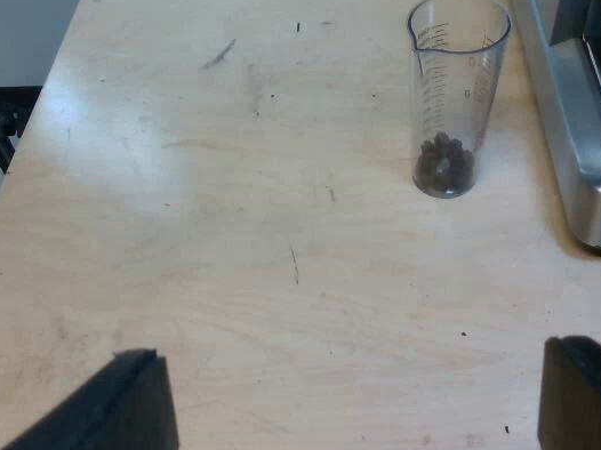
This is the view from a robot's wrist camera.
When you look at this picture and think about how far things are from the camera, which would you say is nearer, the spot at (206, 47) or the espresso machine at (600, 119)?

the espresso machine at (600, 119)

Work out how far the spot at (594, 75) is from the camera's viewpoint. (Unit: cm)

40.4 cm

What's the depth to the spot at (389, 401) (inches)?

13.5 in

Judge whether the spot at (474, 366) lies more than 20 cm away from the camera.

yes

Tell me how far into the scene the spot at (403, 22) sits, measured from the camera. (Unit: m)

0.546 m

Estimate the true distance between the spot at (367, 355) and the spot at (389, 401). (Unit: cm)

2.8 cm

